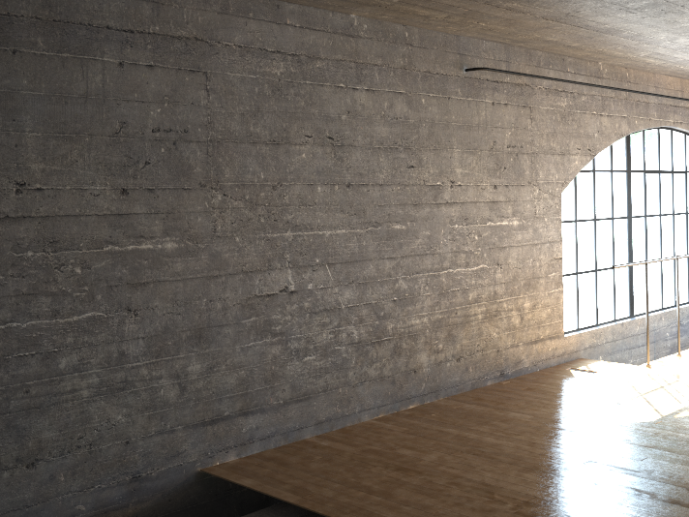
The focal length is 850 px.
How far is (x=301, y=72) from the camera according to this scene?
4919 mm

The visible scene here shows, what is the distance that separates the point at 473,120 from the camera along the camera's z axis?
6.04 metres

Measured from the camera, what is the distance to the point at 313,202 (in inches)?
198

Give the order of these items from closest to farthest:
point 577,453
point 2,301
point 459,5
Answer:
point 2,301, point 577,453, point 459,5

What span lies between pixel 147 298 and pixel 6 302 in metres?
0.69

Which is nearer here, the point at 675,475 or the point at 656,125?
the point at 675,475

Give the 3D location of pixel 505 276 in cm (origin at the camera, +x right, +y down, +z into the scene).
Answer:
(121, 13, 637)

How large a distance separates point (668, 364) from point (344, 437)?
3102 millimetres

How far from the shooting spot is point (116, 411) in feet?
13.9

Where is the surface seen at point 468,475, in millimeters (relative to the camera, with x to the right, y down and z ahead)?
(620, 1073, 4314)

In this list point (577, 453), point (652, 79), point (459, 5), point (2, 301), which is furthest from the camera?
point (652, 79)

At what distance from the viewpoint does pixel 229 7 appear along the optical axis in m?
4.56

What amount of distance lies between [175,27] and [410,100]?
5.91 feet

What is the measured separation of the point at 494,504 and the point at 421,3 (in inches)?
109

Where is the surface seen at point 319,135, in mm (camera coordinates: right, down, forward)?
(-146, -732, 5039)

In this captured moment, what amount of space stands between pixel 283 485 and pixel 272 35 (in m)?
2.40

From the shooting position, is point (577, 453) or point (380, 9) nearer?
point (577, 453)

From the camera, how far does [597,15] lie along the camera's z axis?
5227 millimetres

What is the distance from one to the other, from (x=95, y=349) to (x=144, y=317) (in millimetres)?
290

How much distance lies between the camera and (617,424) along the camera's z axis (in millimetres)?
5124

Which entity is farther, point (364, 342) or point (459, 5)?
point (364, 342)

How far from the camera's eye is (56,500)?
4.05 m

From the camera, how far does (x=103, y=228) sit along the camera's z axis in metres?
4.13
